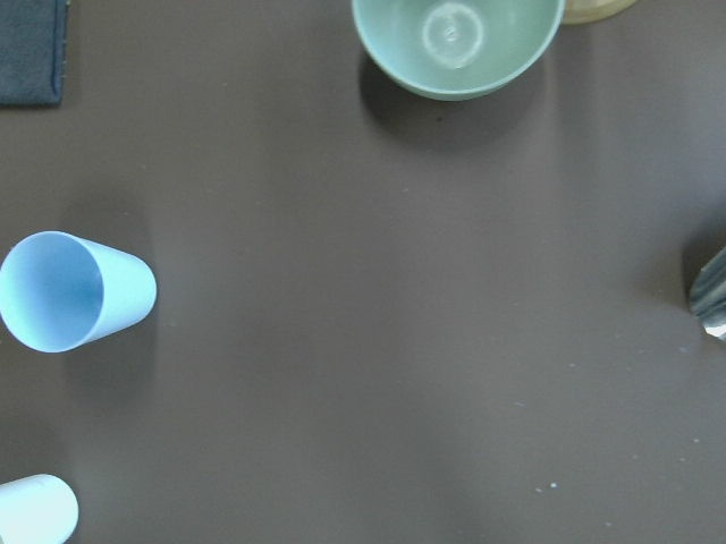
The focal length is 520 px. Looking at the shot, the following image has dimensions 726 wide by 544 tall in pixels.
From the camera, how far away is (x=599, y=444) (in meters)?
0.370

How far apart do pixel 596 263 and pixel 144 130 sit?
361 mm

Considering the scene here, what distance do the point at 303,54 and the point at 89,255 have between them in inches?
8.82

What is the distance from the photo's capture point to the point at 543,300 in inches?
14.90

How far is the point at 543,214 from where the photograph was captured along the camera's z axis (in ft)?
1.249

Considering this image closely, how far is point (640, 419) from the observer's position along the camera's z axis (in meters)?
0.368

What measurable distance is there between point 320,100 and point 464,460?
0.290m

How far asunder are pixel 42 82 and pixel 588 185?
43.0 centimetres

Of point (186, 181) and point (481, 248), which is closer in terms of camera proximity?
point (481, 248)

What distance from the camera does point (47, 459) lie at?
1.370 ft

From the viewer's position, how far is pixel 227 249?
407 millimetres

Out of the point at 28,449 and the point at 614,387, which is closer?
the point at 614,387

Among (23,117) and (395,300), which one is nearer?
(395,300)

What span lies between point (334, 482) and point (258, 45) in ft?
1.117

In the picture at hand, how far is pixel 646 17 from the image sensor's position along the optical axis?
378 millimetres

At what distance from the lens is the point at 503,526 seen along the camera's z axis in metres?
0.376

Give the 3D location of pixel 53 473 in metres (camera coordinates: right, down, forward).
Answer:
(-0.247, 0.162, 0.416)

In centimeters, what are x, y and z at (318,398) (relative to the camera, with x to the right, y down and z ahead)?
(-3.5, 9.6, 39.4)

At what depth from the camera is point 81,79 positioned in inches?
16.84

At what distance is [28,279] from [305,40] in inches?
10.45

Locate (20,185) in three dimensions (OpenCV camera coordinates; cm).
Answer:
(-28.3, -7.0, 43.0)
